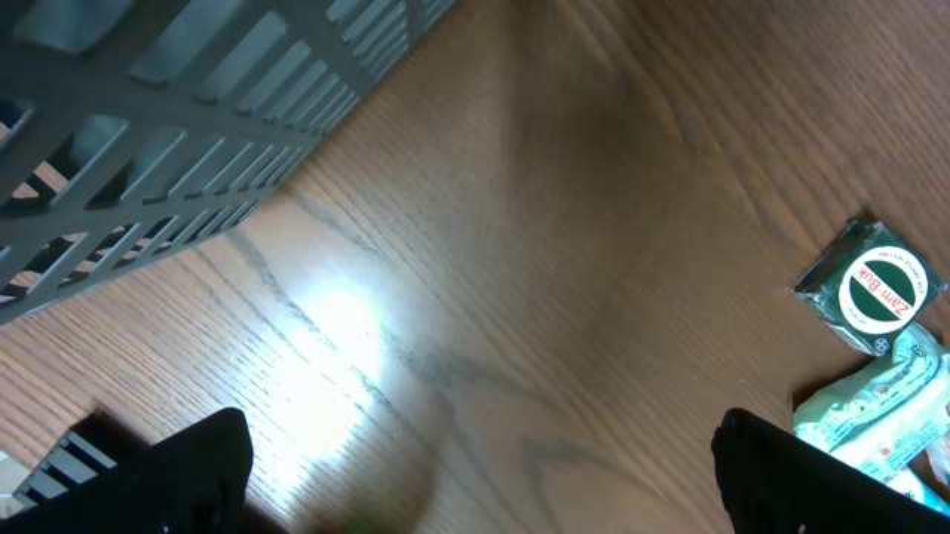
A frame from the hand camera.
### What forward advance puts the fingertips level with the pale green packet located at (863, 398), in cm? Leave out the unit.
16.7

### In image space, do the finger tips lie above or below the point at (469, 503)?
above

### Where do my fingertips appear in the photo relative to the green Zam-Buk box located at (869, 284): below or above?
below

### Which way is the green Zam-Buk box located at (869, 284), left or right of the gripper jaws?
right

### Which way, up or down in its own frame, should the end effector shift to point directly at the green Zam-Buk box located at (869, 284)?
down

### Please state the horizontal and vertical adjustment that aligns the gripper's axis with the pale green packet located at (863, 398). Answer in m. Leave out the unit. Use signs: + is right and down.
+0.246, +0.137

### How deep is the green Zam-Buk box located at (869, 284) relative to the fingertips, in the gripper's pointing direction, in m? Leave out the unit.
0.192

